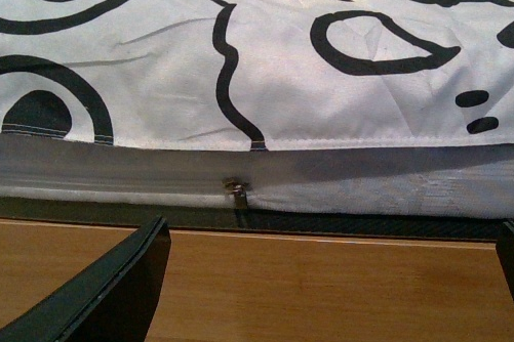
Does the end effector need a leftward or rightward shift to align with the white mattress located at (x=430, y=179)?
right
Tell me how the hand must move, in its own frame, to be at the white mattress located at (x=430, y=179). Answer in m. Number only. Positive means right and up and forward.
[0.064, -0.055, 0.105]
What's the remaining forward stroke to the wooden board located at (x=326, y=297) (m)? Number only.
0.101
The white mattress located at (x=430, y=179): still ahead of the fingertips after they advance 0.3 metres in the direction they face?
no
